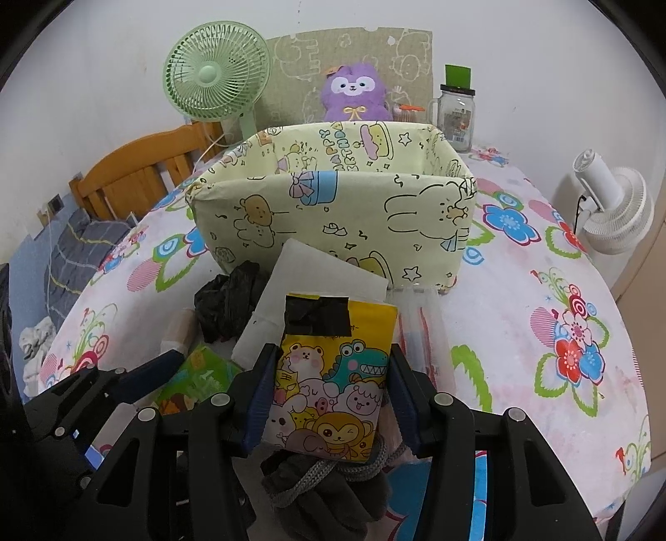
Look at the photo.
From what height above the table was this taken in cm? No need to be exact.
15 centimetres
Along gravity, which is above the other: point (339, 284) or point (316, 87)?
point (316, 87)
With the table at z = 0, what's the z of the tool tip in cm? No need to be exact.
4 centimetres
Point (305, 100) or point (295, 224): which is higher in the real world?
point (305, 100)
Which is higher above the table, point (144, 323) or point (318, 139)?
point (318, 139)
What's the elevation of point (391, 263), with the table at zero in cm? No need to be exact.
3 centimetres
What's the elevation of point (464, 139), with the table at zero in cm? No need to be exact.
3 centimetres
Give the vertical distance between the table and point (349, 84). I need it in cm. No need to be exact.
13 centimetres
